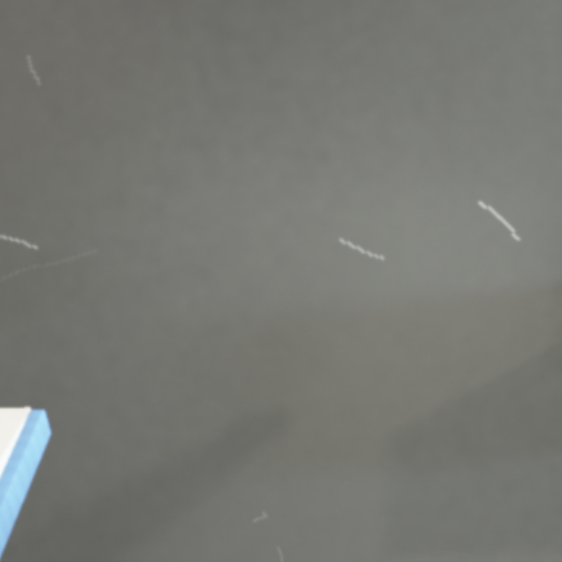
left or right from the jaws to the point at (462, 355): right
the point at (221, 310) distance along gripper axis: 5.4 centimetres
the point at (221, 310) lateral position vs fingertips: 3.3 centimetres to the left
